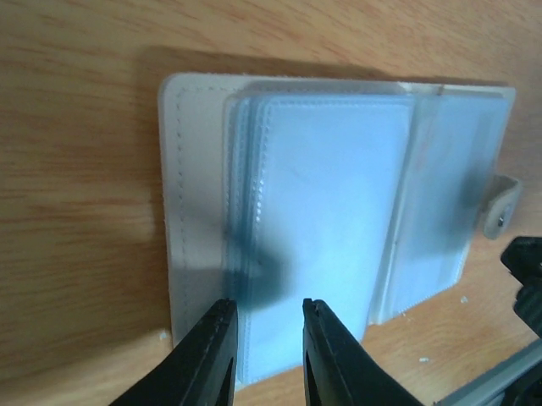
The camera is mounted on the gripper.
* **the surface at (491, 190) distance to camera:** 161 mm
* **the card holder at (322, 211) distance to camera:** 96 mm
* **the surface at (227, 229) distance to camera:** 87 mm
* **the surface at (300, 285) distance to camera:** 103 mm
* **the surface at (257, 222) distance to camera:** 86 mm
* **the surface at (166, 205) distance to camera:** 79 mm
